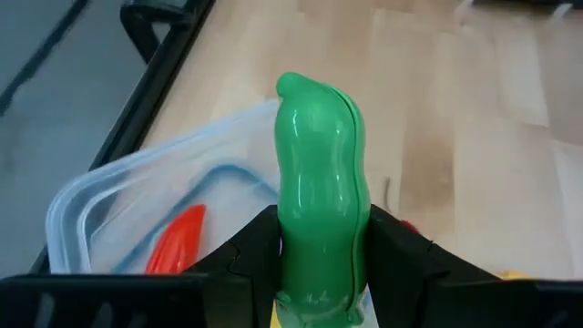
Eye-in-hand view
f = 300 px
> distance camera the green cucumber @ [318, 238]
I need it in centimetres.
Depth: 8.2 centimetres.
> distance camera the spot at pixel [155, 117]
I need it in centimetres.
Depth: 27.9 centimetres.
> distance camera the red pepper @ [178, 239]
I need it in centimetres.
Depth: 20.1 centimetres.
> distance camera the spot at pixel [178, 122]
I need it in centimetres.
Depth: 27.8 centimetres.
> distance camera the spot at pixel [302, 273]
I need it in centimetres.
Depth: 8.4 centimetres.
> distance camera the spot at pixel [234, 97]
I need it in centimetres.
Depth: 29.3 centimetres.
